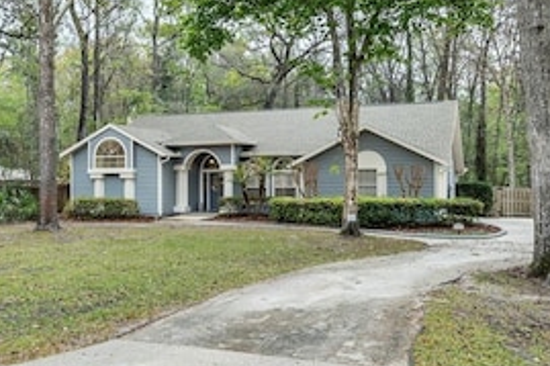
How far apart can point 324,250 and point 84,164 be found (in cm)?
1404

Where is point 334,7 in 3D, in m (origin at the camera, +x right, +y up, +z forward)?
(1.21, 3.85, 13.34)

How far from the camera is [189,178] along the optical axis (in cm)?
2406

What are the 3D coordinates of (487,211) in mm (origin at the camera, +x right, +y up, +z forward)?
(7982, -1102, 24335)

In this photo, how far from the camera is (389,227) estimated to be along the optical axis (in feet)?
59.1

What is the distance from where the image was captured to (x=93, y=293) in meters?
6.87

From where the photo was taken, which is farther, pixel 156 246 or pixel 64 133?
pixel 64 133

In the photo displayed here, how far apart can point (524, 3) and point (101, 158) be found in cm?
1717

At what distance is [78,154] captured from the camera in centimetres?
2286

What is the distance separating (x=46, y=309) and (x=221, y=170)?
56.5ft

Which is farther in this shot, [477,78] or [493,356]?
[477,78]

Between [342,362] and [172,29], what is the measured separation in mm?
24886

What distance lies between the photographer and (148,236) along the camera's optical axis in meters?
13.9

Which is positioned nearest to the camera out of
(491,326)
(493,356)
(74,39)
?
(493,356)

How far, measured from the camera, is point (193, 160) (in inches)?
942

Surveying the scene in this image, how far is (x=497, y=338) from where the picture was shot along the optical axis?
547 cm

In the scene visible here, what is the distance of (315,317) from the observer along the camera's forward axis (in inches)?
237

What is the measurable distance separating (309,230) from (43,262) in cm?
861

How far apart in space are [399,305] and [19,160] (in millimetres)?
29587

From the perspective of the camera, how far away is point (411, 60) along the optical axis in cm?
3196

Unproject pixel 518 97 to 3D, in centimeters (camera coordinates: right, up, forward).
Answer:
(1161, 420, 3104)

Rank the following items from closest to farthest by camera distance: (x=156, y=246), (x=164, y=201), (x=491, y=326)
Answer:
(x=491, y=326) < (x=156, y=246) < (x=164, y=201)

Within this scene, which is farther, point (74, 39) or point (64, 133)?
point (64, 133)
